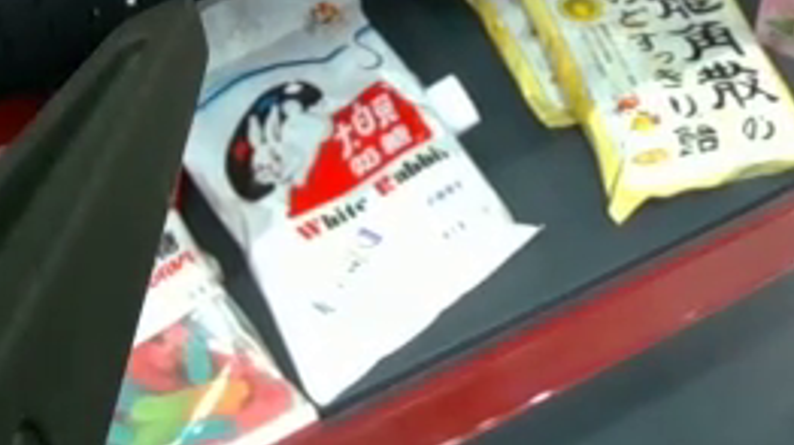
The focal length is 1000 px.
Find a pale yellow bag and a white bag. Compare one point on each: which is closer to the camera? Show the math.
Pale yellow bag: at (665, 74), depth: about 56.3 cm
White bag: at (362, 213), depth: about 48.8 cm
Comparison: 48.8 < 56.3
Answer: white bag
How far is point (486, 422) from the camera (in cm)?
49.1
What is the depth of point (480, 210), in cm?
50.6
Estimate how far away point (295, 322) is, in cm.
46.4
